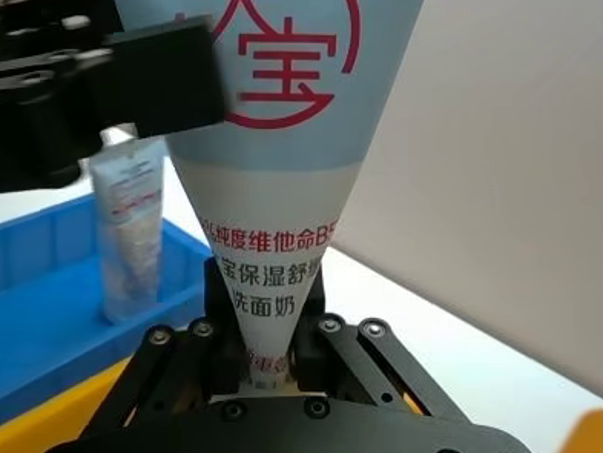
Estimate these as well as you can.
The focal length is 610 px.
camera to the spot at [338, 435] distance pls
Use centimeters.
About 12.3 cm
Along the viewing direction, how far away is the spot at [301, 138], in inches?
About 5.2 in
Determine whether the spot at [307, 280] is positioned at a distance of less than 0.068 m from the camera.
No
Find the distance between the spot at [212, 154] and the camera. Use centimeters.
About 13.4 cm
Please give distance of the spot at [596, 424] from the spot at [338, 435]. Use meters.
About 0.310 m
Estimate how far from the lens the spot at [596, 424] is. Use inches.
About 14.8 in
